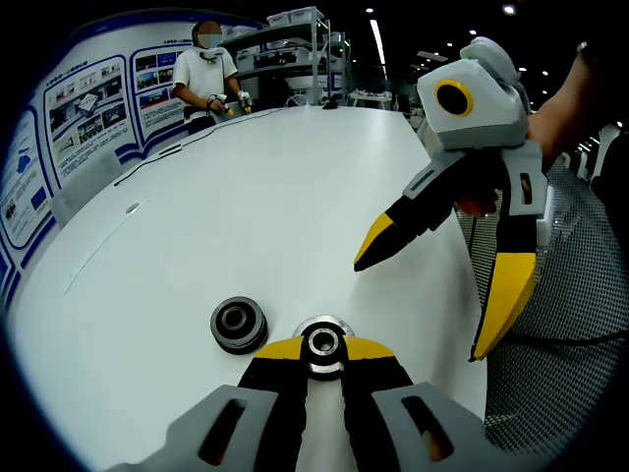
Question: What's nearer the camera in this picture, the wheel at [323, 342] or the spot at [212, 158]? Write absent for anything that's not in the picture.
Answer: the wheel at [323, 342]

Question: How much distance separates the camera from the dark disc at [238, 323]? Write absent for anything that's not in the picture.
Answer: 13.5 cm

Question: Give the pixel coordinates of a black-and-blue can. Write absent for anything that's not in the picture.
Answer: absent

Question: Range to the spot at [337, 79]?
Answer: 285.5 cm

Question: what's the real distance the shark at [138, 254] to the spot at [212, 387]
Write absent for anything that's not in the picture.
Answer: absent

